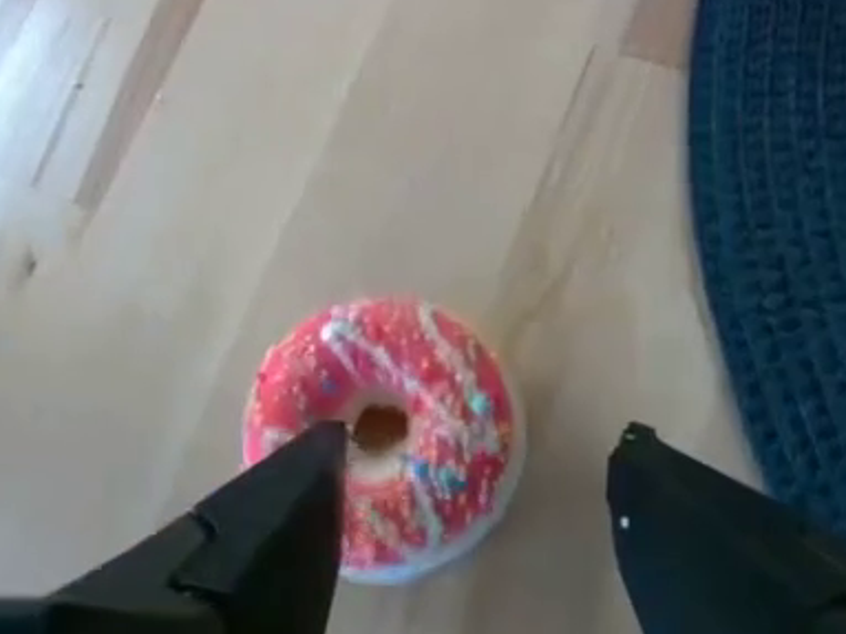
Q1. Robot, is the pink speckled donut at (385, 431) under 40 millimetres from your finger tips?
A1. yes

